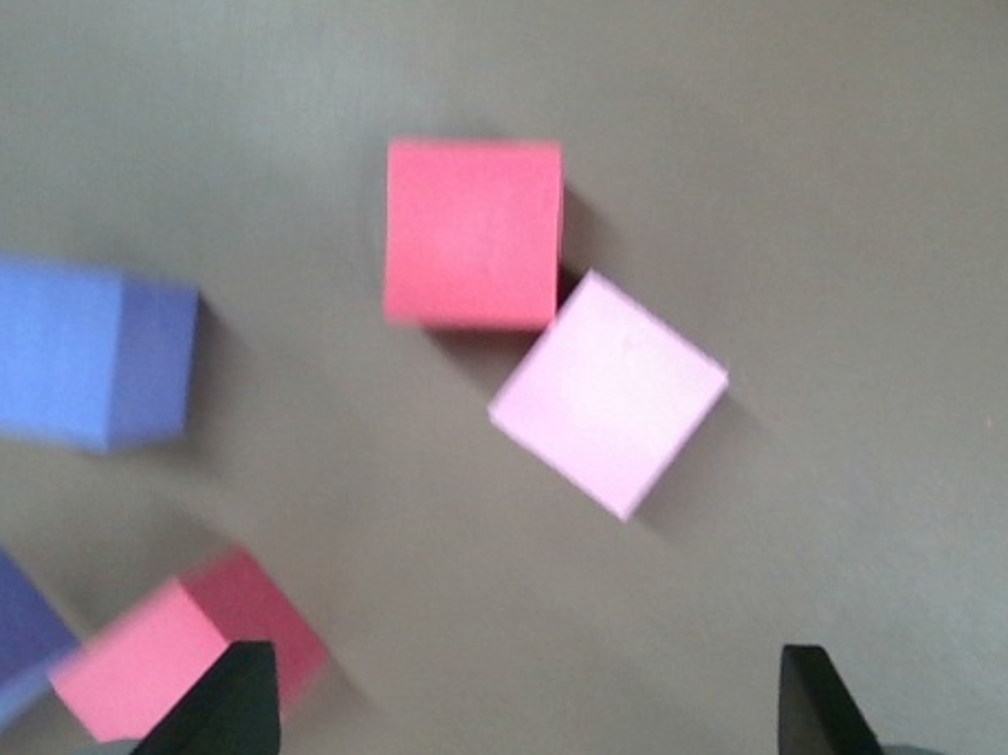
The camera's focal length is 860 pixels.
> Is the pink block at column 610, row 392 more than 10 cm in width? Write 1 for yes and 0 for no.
0
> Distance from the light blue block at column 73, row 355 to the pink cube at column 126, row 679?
12 cm
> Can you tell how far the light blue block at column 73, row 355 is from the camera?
30 cm
